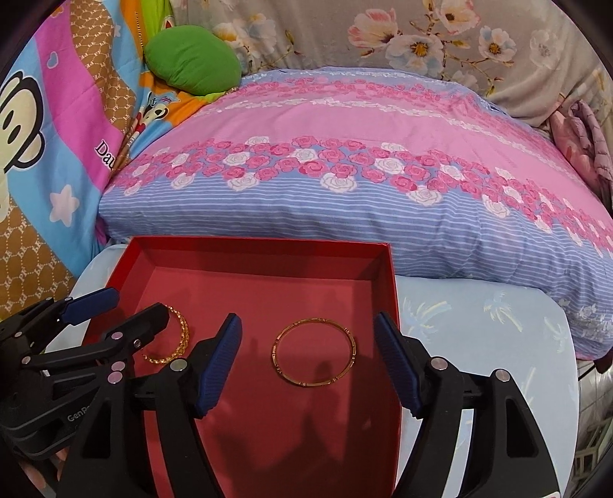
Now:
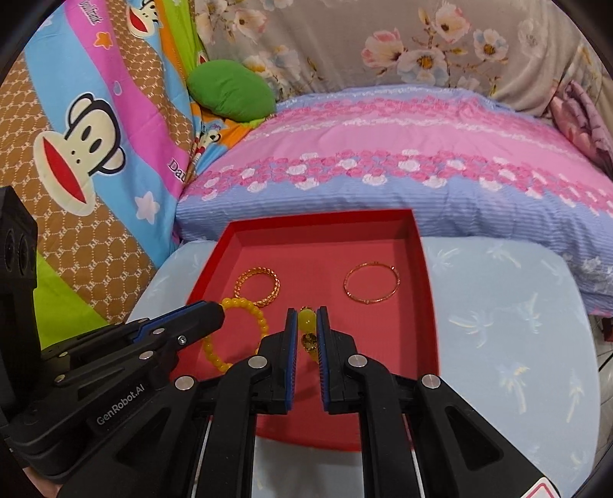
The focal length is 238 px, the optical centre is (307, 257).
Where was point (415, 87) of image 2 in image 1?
[404, 73]
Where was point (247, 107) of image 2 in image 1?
[205, 78]
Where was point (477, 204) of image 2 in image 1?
[480, 236]
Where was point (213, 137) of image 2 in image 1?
[158, 112]
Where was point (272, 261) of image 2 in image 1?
[184, 295]
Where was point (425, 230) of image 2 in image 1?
[402, 263]
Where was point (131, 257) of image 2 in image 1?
[44, 269]
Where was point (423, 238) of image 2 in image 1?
[399, 281]
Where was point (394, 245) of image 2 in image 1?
[355, 290]
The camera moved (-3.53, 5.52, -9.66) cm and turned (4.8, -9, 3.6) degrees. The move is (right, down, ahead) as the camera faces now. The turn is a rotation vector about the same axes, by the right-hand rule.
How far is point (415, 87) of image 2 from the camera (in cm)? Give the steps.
In image 1: (404, 73)
Lens distortion: too large to triangulate
Estimated depth ≈ 69.7 cm
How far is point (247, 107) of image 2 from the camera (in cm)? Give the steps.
In image 1: (205, 78)
Lens distortion: too large to triangulate
Estimated depth ≈ 66.9 cm
